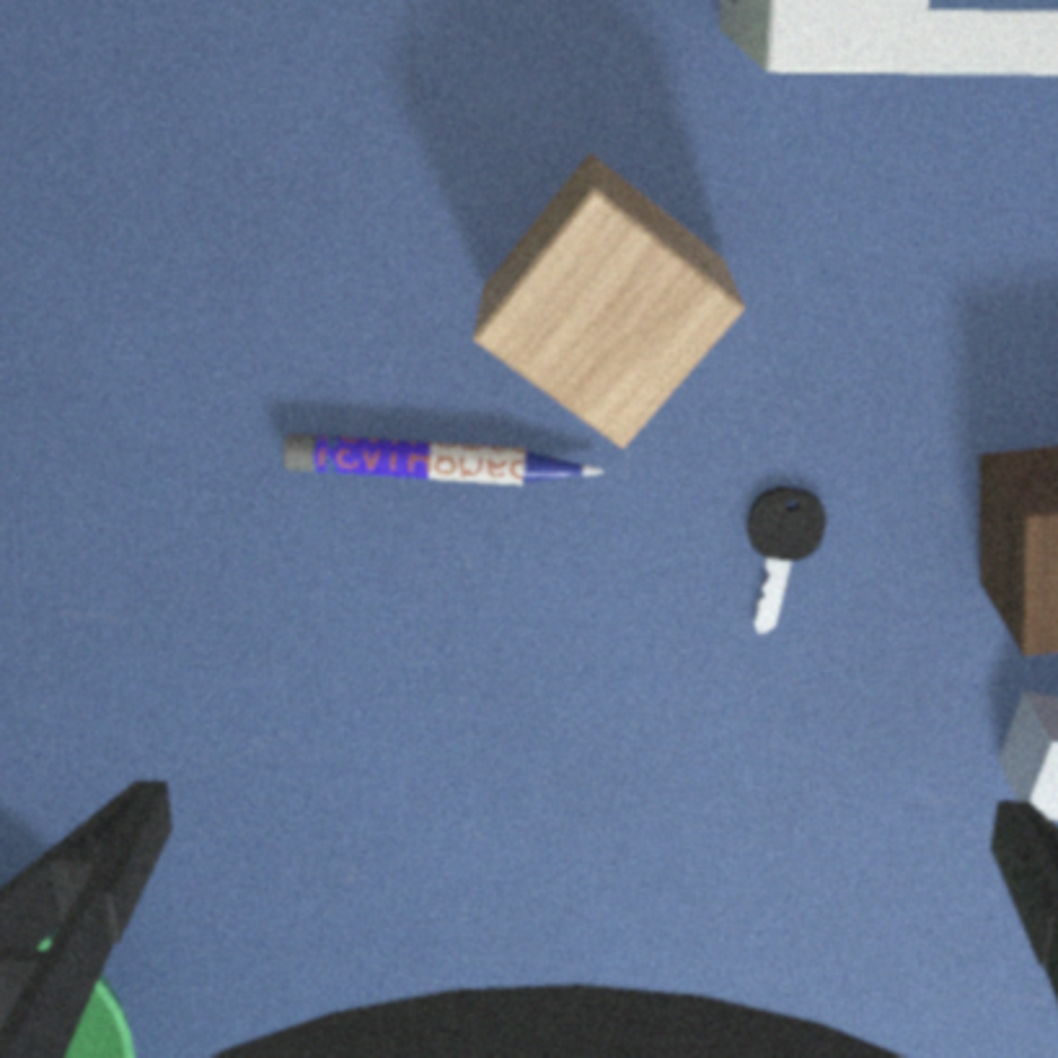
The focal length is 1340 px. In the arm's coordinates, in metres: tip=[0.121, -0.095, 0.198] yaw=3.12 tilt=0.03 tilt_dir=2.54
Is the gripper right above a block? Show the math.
Block: pixel (606, 301)
Going straight down, the gripper lands at: (570, 298)
Error right in the image ≈ 0.009 m
Error up in the image ≈ -0.001 m
Image right, in the arm's axes = (cos(yaw), sin(yaw)) = (cos(3.12), sin(3.12)) = (-1.000, 0.022)
Image up, in the arm's axes = (-sin(yaw), cos(yaw)) = (-0.022, -1.000)
Move = error right * image right + error up * image up = 0.009 * (-1.000, 0.022) + (-0.001) * (-0.022, -1.000) = (-0.009, 0.001) m
Goal = tip + move = (0.121, -0.095) + (-0.009, 0.001) = (0.112, -0.094) m
Distance to move = sqrt((-0.009)^2 + 0.001^2) = 0.009 m
Lined up (within 0.02 m)? 0.009 < 0.02, so yes
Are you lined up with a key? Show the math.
Key: pixel (782, 541)
Going straight down, the gripper lands at: (570, 298)
Error right in the image ≈ 0.066 m
Error up in the image ≈ -0.089 m
Image right, in the arm's axes = (cos(yaw), sin(yaw)) = (cos(3.12), sin(3.12)) = (-1.000, 0.022)
Image up, in the arm's axes = (-sin(yaw), cos(yaw)) = (-0.022, -1.000)
Move = error right * image right + error up * image up = 0.066 * (-1.000, 0.022) + (-0.089) * (-0.022, -1.000) = (-0.064, 0.090) m
Goal = tip + move = (0.121, -0.095) + (-0.064, 0.090) = (0.057, -0.005) m
Distance to move = sqrt((-0.064)^2 + 0.090^2) = 0.110 m
Lined up (within 0.02 m)? 0.110 >= 0.02, so no
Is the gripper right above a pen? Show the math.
Pen: pixel (422, 459)
Going straight down, the gripper lands at: (570, 298)
Error right in the image ≈ -0.042 m
Error up in the image ≈ -0.060 m
Image right, in the arm's axes = (cos(yaw), sin(yaw)) = (cos(3.12), sin(3.12)) = (-1.000, 0.022)
Image up, in the arm's axes = (-sin(yaw), cos(yaw)) = (-0.022, -1.000)
Move = error right * image right + error up * image up = -0.042 * (-1.000, 0.022) + (-0.060) * (-0.022, -1.000) = (0.043, 0.059) m
Goal = tip + move = (0.121, -0.095) + (0.043, 0.059) = (0.164, -0.036) m
Distance to move = sqrt(0.043^2 + 0.059^2) = 0.073 m
Lined up (within 0.02 m)? 0.073 >= 0.02, so no
